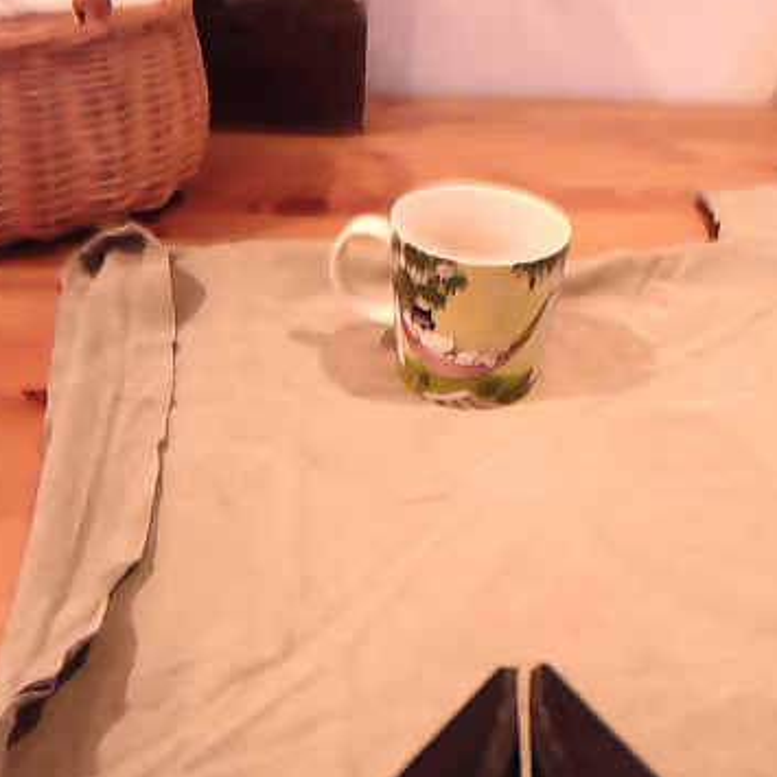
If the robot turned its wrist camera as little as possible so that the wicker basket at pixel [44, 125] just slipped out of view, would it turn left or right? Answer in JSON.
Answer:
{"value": "right"}
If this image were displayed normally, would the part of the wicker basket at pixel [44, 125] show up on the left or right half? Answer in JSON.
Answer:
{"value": "left"}
